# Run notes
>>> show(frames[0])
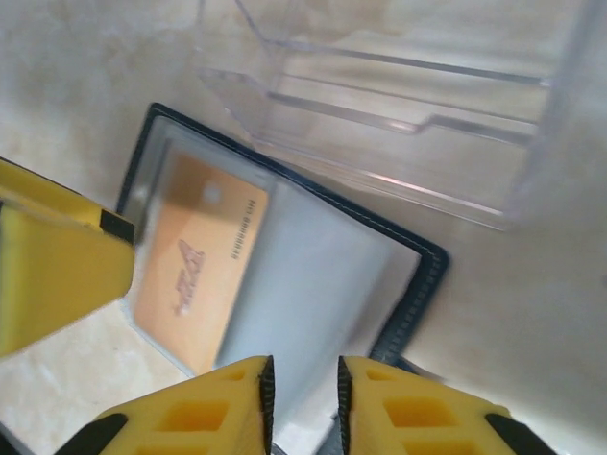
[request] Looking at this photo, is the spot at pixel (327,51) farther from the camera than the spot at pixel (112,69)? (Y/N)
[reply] N
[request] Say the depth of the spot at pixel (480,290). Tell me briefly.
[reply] Around 12.1 centimetres.
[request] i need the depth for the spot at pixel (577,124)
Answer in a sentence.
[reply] The spot at pixel (577,124) sits about 10.9 centimetres away.
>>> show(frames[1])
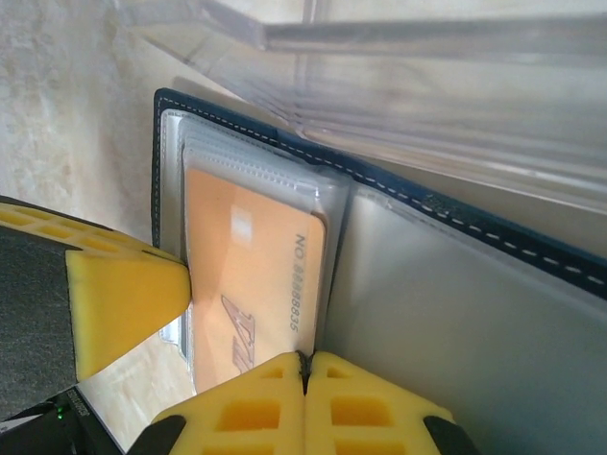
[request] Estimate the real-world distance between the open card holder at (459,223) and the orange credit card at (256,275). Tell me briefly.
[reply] About 5.2 centimetres.
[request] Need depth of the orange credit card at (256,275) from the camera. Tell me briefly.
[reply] 9.9 centimetres, roughly.
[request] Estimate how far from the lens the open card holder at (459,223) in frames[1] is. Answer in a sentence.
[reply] The camera is 7.1 centimetres from the open card holder at (459,223) in frames[1].
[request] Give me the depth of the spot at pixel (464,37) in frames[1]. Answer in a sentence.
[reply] It's 6.5 centimetres away.
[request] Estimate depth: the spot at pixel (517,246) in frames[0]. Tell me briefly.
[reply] About 11.6 centimetres.
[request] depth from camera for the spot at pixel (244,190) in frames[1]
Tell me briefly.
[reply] 9.7 centimetres or so.
